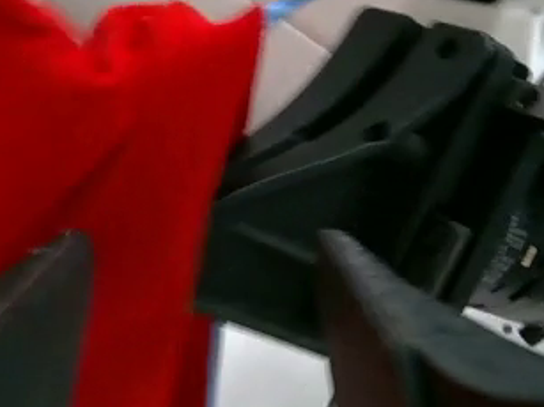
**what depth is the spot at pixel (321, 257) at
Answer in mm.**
144 mm

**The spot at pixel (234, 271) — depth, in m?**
0.184 m

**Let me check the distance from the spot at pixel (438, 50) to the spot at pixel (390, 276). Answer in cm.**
11.1 cm

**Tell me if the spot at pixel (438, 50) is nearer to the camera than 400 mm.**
Yes

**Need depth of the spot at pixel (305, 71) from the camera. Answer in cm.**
78.6 cm

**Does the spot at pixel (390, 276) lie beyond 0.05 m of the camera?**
Yes

